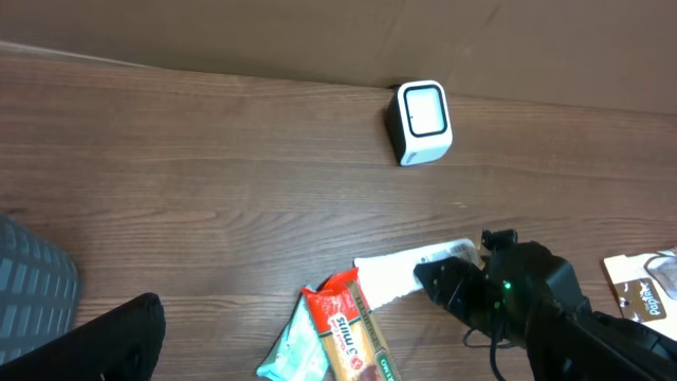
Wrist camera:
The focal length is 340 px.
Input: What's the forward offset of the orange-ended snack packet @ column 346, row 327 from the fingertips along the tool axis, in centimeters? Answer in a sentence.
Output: The along-axis distance from the fingertips to the orange-ended snack packet @ column 346, row 327 works out to 25.8 centimeters.
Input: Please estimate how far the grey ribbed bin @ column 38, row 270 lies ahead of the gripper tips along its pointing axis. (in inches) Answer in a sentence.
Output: Along where the gripper points, the separation between its tips and the grey ribbed bin @ column 38, row 270 is 8.2 inches.
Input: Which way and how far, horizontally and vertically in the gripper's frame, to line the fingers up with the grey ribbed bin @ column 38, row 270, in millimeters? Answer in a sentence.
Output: The alignment correction needed for the grey ribbed bin @ column 38, row 270 in the gripper frame is 313 millimeters to the left and 156 millimeters down.
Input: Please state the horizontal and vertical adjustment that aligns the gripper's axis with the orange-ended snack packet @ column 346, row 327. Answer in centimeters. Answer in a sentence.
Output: Aligning the claw with the orange-ended snack packet @ column 346, row 327 in the tool frame takes 0.8 centimeters to the right and 28.9 centimeters down.
